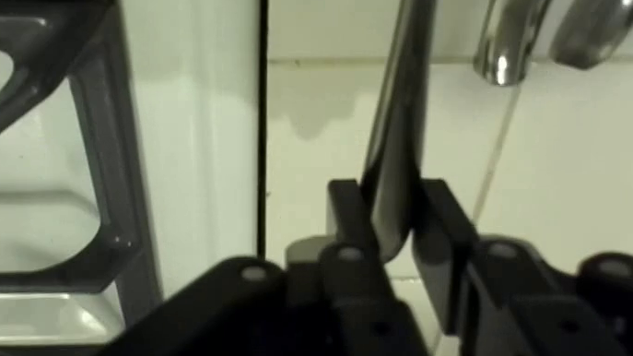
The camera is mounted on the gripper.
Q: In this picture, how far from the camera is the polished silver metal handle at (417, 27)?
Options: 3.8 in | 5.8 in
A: 5.8 in
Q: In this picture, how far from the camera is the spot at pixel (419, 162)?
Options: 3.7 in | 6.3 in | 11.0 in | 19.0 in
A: 6.3 in
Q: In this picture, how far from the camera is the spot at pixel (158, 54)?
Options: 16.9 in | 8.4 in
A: 8.4 in
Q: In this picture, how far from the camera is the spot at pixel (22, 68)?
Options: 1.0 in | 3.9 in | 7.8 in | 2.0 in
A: 7.8 in
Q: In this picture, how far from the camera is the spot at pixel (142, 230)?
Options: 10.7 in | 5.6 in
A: 10.7 in
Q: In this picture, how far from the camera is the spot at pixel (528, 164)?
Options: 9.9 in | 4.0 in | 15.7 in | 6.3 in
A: 9.9 in
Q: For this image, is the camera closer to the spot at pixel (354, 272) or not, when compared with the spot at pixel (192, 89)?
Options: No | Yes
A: Yes
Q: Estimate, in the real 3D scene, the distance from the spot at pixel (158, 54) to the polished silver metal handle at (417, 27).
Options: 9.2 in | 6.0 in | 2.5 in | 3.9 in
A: 3.9 in
